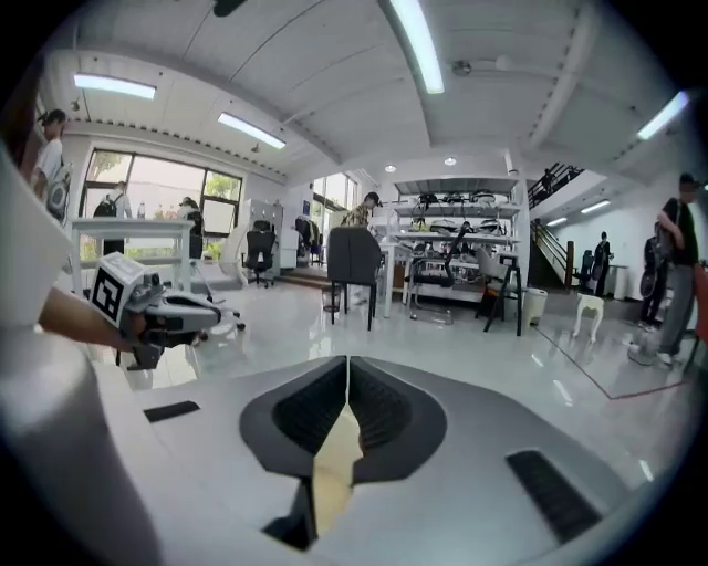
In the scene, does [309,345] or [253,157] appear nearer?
[309,345]

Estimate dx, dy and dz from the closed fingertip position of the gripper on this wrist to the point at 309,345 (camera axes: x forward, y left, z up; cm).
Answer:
(95.7, 27.6, -40.8)

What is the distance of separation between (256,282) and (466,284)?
154.85 inches

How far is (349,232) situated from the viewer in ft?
3.873

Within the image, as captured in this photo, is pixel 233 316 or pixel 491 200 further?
pixel 491 200

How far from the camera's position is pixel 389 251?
159.2 cm

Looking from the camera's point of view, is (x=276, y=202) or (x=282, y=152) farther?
(x=276, y=202)

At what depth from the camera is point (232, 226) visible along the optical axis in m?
3.583

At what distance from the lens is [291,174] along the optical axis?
411.3 cm

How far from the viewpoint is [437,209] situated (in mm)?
2180

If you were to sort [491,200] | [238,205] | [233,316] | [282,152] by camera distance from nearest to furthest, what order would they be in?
1. [233,316]
2. [491,200]
3. [282,152]
4. [238,205]

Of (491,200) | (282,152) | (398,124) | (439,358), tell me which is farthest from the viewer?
(282,152)

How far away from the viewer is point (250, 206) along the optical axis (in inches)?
127.02

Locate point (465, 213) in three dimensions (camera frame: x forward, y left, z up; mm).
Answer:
(2150, -1717, 953)

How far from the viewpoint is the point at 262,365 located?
78.5 centimetres

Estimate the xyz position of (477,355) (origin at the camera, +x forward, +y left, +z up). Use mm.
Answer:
(923, -862, -536)

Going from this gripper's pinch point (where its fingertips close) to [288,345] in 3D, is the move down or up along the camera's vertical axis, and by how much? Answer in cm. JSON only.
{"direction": "down", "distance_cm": 40.5}

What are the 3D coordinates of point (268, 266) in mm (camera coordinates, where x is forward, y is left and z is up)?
(2913, 1534, 187)

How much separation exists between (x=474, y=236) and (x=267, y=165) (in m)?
4.701

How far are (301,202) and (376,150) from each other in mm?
2964

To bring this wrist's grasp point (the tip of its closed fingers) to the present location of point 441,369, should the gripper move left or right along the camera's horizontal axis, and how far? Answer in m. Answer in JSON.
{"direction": "right", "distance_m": 0.525}

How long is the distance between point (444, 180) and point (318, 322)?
8.256 feet

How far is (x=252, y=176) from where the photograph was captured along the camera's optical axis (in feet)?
11.574

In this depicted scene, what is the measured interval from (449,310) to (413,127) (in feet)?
9.635

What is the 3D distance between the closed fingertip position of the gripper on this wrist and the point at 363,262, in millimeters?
1133

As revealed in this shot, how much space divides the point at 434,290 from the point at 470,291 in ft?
2.236

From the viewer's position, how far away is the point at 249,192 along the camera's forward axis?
3561 millimetres
